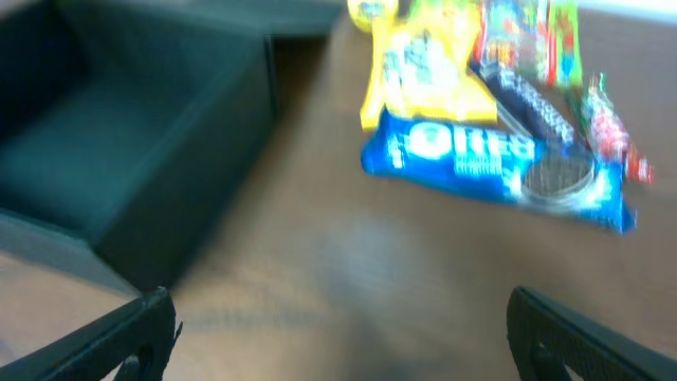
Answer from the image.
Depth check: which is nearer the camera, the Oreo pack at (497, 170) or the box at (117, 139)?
the Oreo pack
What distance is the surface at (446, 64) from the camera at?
around 31.1 centimeters
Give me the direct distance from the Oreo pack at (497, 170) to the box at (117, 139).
around 29.9 centimeters
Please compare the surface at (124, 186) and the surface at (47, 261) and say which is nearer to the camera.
the surface at (47, 261)
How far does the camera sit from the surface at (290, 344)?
around 19.5 centimeters
